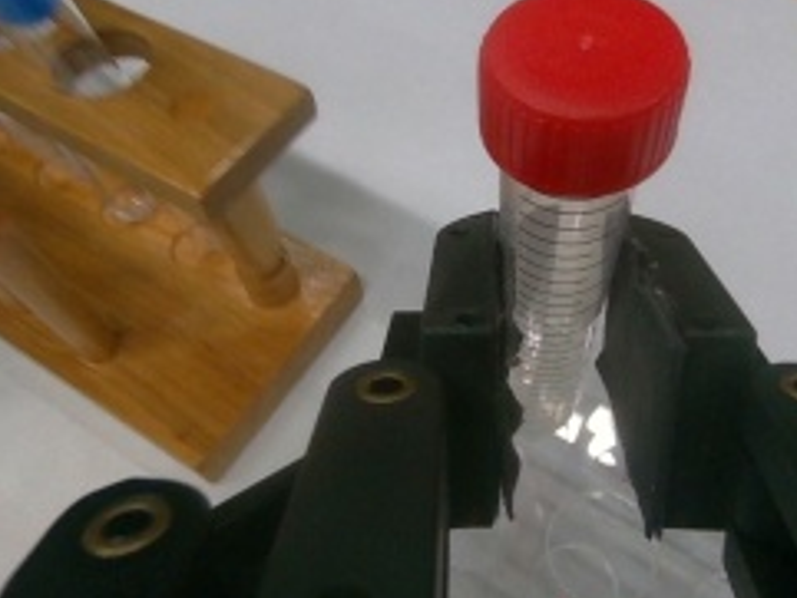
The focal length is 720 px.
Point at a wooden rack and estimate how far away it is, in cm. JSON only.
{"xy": [176, 308], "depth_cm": 20.2}
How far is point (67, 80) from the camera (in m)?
0.152
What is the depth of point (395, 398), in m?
0.068
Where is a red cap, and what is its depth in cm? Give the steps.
Location: (587, 61)
Edges: (481, 90), (682, 90)
Apparent size = 682 − 481 = 201 px
Physical size ≈ 1.6 cm
Depth = focal length × physical size ÷ apparent size = 720 × 1.6 ÷ 201 = 5.7 cm
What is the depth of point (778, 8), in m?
0.306
